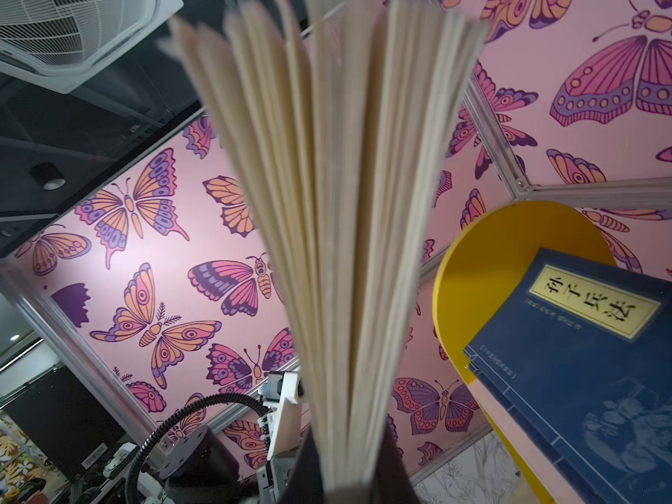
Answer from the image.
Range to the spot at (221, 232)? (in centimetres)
65.5

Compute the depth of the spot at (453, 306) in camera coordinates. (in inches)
11.5

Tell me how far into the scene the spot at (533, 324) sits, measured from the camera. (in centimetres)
25.0

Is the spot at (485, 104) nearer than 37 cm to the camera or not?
no

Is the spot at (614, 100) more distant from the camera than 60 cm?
no

